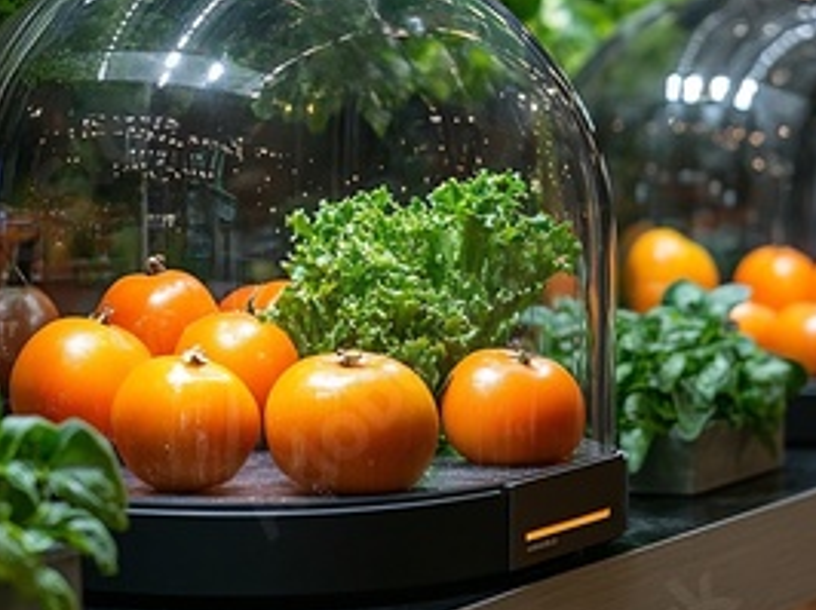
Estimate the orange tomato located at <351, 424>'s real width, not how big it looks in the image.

Around 0.07 metres.

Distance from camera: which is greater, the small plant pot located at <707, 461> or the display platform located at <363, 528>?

The small plant pot.

